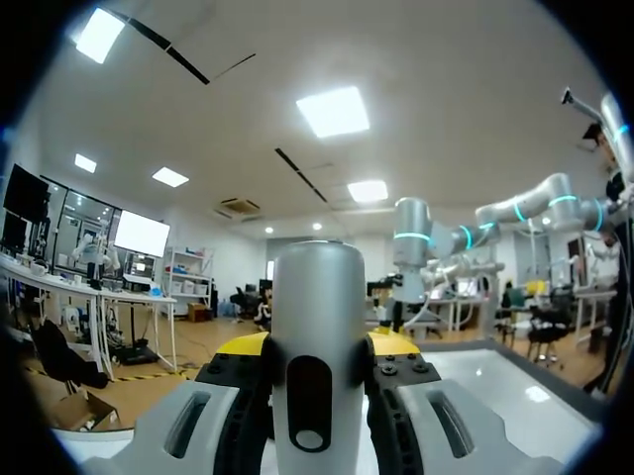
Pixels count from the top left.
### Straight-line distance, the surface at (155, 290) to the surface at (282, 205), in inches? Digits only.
123.0

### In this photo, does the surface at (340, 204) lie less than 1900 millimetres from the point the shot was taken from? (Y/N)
N

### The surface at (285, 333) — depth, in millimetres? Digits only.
84

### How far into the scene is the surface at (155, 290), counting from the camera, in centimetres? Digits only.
138.9

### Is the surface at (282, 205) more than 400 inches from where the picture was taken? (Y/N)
N

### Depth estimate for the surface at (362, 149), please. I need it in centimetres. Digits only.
242.1

